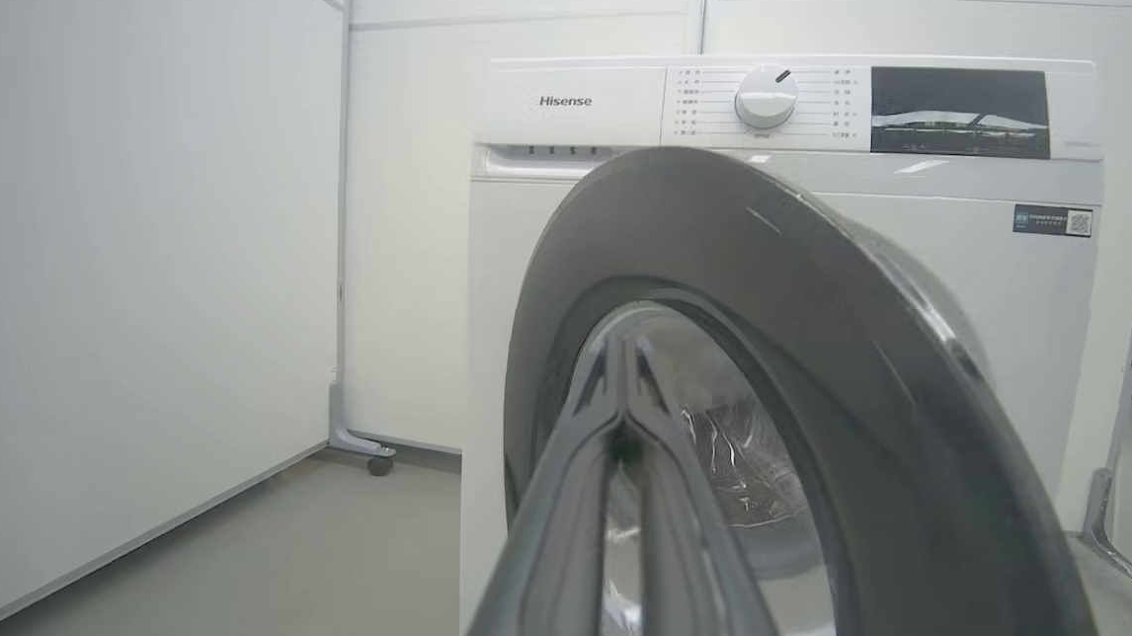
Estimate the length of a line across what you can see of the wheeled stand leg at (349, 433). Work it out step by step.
Real size ≈ 23.3 cm
Endpoints: (328, 408), (384, 474)
Apparent size = √((384 - 328)² + (474 - 408)²) = 87 px
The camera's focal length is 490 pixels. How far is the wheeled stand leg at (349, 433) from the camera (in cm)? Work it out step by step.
Depth = focal length · real size / apparent size = 490 · 23.3 / 87 = 131.2 cm
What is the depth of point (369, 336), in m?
1.270
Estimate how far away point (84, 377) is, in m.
0.737
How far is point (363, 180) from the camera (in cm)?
123.3
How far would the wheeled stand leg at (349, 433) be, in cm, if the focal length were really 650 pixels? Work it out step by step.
Depth = focal length · real size / apparent size = 650 · 23.3 / 87 = 174.1 cm
